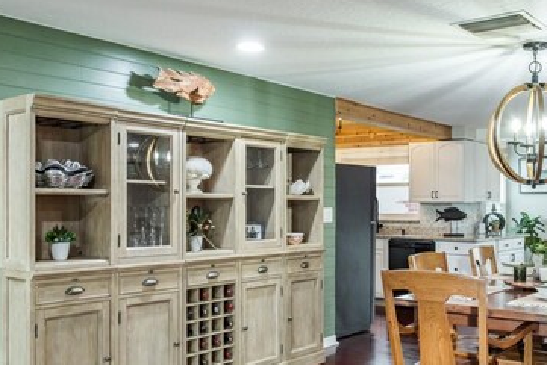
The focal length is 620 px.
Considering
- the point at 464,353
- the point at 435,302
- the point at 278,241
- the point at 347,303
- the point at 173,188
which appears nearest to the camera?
the point at 435,302

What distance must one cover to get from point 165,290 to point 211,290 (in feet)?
1.36

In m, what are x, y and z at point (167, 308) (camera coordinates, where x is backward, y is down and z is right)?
(-4.01, 0.80, -0.67)

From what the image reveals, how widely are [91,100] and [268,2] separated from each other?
4.69ft

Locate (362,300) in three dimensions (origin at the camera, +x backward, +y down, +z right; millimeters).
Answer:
(-6325, 1230, 928)

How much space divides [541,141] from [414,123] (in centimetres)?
369

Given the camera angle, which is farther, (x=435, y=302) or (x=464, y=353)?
(x=464, y=353)

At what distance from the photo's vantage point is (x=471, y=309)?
3028 millimetres

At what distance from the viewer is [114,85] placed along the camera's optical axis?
4.23 metres

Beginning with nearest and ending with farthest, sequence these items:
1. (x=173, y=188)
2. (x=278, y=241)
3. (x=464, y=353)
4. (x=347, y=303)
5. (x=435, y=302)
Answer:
(x=435, y=302), (x=464, y=353), (x=173, y=188), (x=278, y=241), (x=347, y=303)

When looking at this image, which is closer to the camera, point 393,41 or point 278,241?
point 393,41

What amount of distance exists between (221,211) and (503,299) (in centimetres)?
212

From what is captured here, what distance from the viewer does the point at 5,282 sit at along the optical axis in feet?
11.8

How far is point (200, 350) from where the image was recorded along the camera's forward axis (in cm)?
423

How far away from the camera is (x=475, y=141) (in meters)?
7.79

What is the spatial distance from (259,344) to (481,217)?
4.61 meters

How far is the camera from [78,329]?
3578mm

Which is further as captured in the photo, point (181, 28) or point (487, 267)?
point (487, 267)

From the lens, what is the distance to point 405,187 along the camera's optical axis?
8551 millimetres

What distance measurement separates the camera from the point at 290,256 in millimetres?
4898

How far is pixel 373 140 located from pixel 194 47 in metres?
4.72

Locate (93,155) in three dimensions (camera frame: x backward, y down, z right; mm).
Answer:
(-3907, -158, -1068)

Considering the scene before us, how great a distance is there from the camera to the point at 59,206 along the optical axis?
3.93 m
